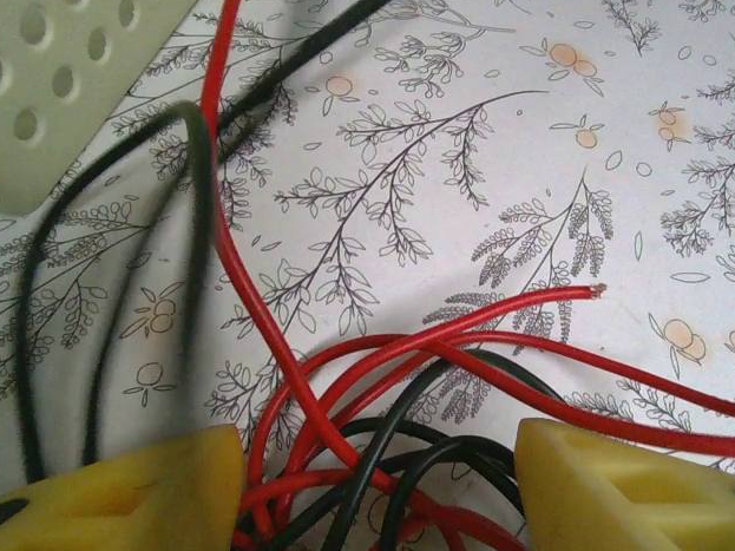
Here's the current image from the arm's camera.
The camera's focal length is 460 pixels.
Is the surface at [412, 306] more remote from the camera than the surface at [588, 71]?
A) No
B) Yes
A
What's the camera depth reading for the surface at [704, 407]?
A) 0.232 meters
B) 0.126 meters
B
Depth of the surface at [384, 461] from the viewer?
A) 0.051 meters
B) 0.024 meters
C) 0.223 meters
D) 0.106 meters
D
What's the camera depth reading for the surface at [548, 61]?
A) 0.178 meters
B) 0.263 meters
A
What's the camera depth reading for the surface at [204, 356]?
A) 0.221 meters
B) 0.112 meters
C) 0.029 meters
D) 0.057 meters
B
